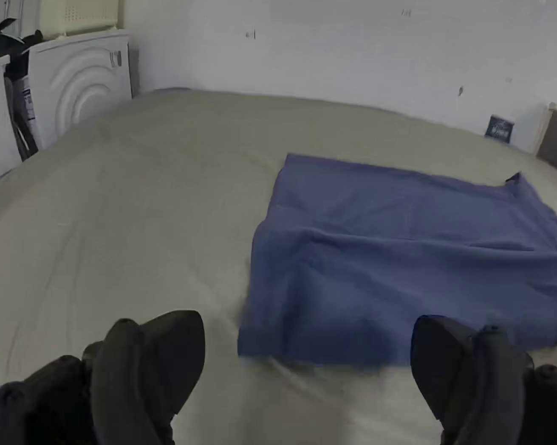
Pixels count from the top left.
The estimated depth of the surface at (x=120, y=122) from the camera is fifty-eight centimetres.
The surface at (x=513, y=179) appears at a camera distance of thirty-five centimetres.
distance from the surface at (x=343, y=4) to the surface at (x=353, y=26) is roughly ten centimetres
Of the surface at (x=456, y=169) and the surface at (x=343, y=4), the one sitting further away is the surface at (x=343, y=4).
